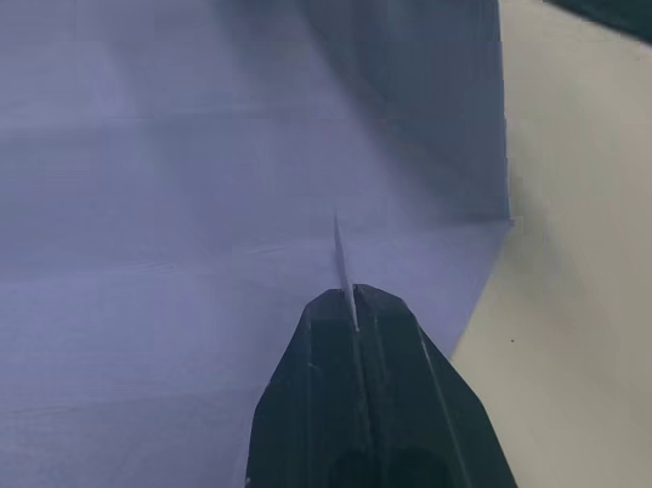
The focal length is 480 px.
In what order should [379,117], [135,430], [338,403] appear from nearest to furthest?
[338,403], [135,430], [379,117]

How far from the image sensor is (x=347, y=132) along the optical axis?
0.127 m

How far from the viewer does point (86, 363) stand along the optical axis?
9.5 cm

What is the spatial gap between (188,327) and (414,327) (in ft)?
0.168

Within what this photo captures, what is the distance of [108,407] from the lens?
0.300ft

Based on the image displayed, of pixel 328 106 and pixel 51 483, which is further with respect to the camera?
pixel 328 106

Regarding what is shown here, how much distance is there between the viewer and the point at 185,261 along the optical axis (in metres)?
0.109

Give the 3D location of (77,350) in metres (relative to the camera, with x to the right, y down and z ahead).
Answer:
(-0.052, 0.022, 0.096)

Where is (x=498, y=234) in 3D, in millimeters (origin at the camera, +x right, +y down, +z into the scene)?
(42, -2, 116)

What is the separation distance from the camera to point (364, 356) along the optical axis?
69mm

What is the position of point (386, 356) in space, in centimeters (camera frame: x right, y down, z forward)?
(0.9, 1.6, 6.7)

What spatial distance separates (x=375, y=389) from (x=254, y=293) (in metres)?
0.047

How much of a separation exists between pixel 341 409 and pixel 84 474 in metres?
0.057

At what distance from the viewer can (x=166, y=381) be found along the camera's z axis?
0.310 ft

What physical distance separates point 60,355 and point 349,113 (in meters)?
0.091

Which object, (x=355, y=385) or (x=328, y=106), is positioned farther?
(x=328, y=106)

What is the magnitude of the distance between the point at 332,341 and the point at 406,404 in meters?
0.015

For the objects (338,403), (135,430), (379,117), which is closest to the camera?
(338,403)

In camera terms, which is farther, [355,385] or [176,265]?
[176,265]

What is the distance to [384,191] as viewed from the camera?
4.80 inches

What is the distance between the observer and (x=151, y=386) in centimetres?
9.4

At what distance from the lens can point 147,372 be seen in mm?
96
